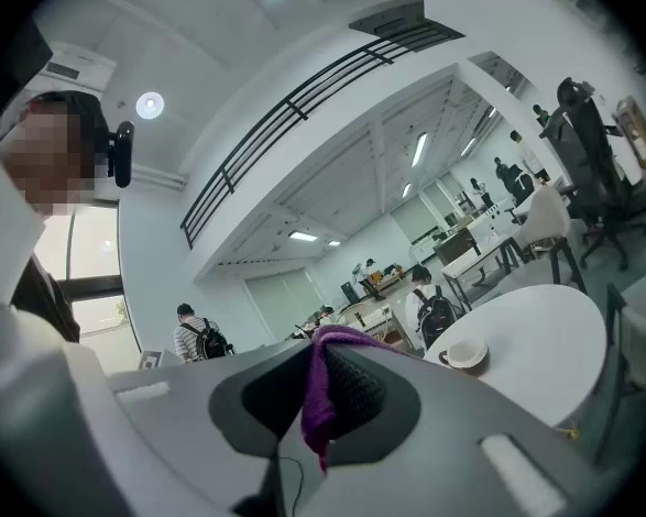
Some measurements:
The spot at (337, 133) appears at a camera distance of 1.69 meters.
The spot at (413, 321) and the spot at (440, 304) sit about 0.35 meters from each other.
The depth of the spot at (457, 238) is 2.91 meters.
The vector from the spot at (457, 238) to the spot at (200, 245) has a length of 4.96 meters.
In the depth comparison of the spot at (200, 245) and the spot at (277, 179), the closer one is the spot at (277, 179).
The picture puts the spot at (413, 321) at a depth of 1.37 meters.
The range from the camera to the spot at (270, 156) is 1.95 meters.
